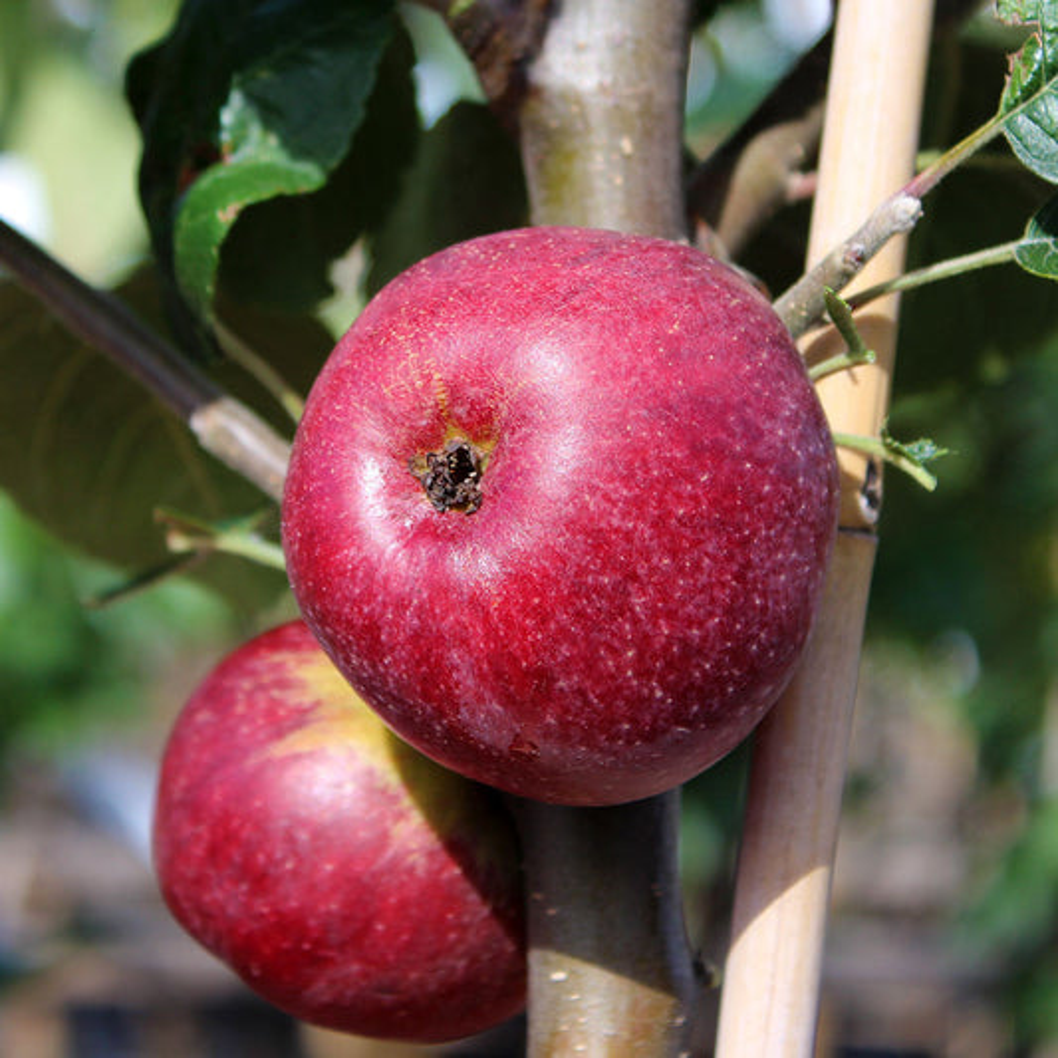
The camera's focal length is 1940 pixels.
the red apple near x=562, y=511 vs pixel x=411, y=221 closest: The red apple near x=562, y=511.
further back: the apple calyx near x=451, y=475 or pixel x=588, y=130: Pixel x=588, y=130.
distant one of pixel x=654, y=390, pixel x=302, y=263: Pixel x=302, y=263.
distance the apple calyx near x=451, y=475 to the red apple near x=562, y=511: 2.0 centimeters.
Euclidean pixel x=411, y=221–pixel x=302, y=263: 2.8 centimeters.
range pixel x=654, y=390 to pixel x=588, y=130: 7.4 centimeters.
